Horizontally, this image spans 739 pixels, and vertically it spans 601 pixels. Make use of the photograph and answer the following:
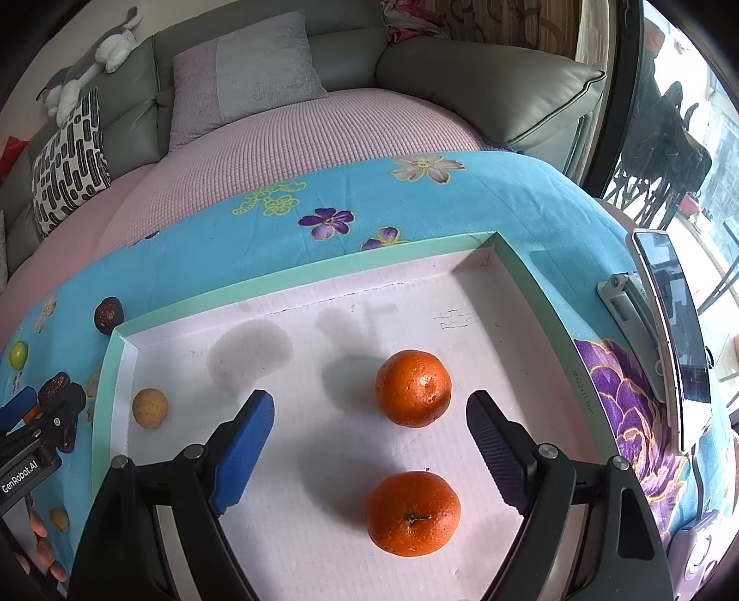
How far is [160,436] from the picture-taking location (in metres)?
0.135

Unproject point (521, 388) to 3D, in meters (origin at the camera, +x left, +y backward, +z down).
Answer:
(-0.086, -0.138, 0.039)

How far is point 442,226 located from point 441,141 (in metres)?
0.224

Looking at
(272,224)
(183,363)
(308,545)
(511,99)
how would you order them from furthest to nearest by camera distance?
(511,99)
(272,224)
(183,363)
(308,545)

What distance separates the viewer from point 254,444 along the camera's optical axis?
0.296ft

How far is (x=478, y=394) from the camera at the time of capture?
104 millimetres

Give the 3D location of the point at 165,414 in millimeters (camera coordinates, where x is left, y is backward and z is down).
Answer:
(126, -135, 60)

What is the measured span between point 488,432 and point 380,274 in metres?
0.116

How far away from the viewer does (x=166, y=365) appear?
164mm

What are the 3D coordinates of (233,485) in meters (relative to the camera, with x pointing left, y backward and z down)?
(0.041, -0.069, 0.051)

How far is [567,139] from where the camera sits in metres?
0.341

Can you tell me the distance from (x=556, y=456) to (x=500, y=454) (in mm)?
19

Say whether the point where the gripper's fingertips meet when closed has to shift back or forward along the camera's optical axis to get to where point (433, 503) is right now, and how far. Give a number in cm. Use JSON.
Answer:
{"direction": "back", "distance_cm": 4.2}

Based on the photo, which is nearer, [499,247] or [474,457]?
[474,457]

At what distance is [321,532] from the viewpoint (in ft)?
0.350

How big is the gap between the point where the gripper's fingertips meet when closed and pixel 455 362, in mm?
54

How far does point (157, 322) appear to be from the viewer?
6.33 inches

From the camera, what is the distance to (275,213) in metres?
0.247

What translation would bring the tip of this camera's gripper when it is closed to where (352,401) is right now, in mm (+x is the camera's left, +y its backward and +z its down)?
(9, -15, 8)

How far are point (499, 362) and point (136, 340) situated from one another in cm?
25.3

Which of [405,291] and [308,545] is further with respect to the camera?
[405,291]

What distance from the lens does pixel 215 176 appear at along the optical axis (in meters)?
0.327

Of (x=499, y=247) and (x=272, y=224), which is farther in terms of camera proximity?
(x=272, y=224)

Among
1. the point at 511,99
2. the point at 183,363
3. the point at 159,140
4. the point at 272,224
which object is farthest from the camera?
the point at 159,140

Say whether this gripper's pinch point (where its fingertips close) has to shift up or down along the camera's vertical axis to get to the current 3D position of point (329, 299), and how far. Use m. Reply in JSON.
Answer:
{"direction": "up", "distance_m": 0.048}

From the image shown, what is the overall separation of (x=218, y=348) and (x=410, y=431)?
0.131 meters

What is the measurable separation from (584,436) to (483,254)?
0.132 metres
